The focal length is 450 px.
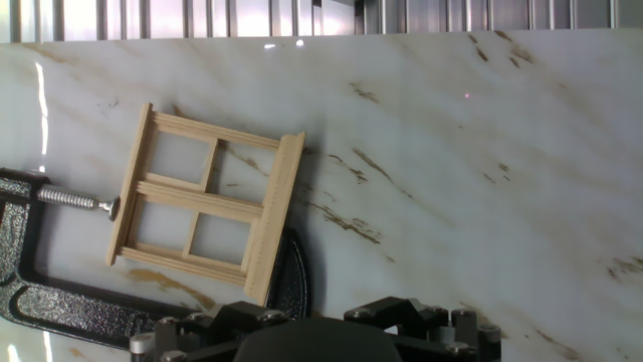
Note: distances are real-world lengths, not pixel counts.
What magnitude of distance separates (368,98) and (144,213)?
0.234 metres

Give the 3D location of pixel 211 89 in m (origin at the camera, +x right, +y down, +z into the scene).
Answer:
(-0.106, -0.081, 0.425)

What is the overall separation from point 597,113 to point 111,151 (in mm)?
457

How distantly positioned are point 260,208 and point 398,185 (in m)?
0.130

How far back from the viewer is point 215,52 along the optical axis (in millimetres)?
425

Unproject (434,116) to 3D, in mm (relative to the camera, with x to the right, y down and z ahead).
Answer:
(104, -57, 428)

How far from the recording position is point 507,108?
1.407 ft

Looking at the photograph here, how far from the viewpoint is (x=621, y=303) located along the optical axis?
430 mm

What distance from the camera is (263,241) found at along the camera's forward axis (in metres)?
0.407

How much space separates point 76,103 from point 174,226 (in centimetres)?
14.6

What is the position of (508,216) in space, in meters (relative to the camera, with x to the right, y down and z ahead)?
(0.173, 0.037, 0.428)

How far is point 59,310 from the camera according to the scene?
0.406 meters

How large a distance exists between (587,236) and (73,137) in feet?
1.603

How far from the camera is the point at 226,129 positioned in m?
0.410

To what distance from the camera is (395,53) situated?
42.8cm

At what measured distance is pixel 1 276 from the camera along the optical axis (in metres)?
0.407

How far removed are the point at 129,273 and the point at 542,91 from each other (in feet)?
1.384

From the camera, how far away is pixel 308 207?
426 mm
